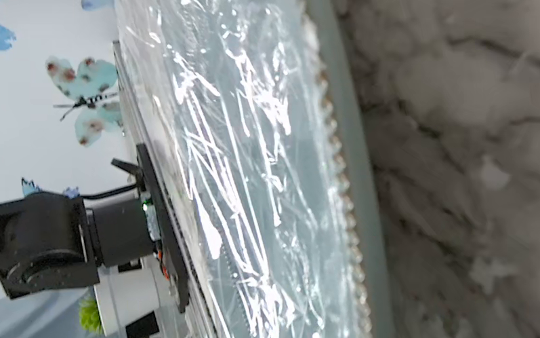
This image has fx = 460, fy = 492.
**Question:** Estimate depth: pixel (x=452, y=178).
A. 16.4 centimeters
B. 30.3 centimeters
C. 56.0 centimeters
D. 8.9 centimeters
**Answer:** D. 8.9 centimeters

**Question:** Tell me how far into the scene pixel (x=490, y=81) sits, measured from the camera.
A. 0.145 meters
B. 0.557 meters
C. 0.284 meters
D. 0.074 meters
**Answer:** D. 0.074 meters

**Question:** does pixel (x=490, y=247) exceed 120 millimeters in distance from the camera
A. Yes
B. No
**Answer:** B. No

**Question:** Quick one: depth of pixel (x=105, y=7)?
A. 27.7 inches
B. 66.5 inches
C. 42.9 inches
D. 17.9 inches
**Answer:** A. 27.7 inches

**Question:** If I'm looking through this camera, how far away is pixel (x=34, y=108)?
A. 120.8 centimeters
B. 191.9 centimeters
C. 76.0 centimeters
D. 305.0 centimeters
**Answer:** C. 76.0 centimeters

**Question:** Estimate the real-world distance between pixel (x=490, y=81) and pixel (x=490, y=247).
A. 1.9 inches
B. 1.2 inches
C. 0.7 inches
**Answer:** B. 1.2 inches

